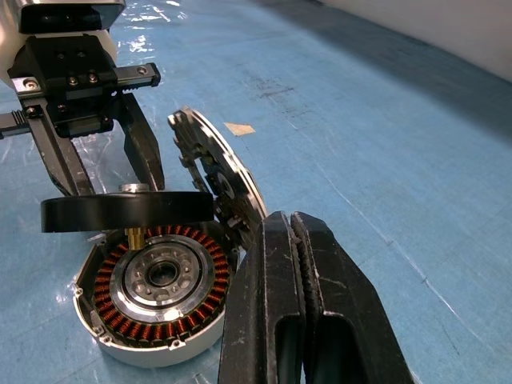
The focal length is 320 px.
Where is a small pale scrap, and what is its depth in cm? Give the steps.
Position in the image: (239, 128)
Edges: (228, 128), (254, 131)
Span in pixels = sqrt((254 - 228)^2 + (131 - 128)^2) = 26 px
Actual span ≈ 2.9 cm
Distance = focal length * actual span / span in pixels = 320 * 2.9 / 26 = 35.7 cm
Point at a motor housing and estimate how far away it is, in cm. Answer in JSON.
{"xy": [160, 281], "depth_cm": 18.1}
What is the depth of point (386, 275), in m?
0.235
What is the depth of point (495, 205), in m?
0.301
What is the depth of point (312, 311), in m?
0.063
